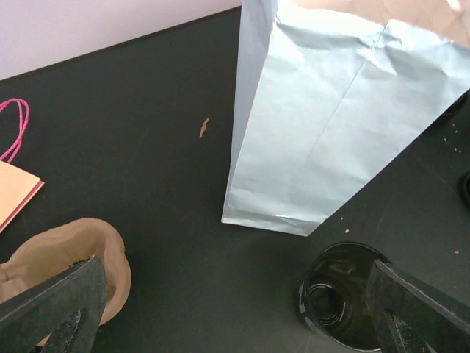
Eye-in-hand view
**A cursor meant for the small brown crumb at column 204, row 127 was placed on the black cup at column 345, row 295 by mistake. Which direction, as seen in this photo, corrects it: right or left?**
left

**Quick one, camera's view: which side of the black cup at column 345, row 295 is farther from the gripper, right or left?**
right

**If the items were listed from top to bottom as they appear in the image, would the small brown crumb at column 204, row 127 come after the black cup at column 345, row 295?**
no

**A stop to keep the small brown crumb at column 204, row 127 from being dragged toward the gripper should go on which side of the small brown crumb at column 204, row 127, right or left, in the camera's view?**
right

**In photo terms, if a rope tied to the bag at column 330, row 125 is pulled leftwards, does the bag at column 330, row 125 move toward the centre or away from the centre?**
toward the centre

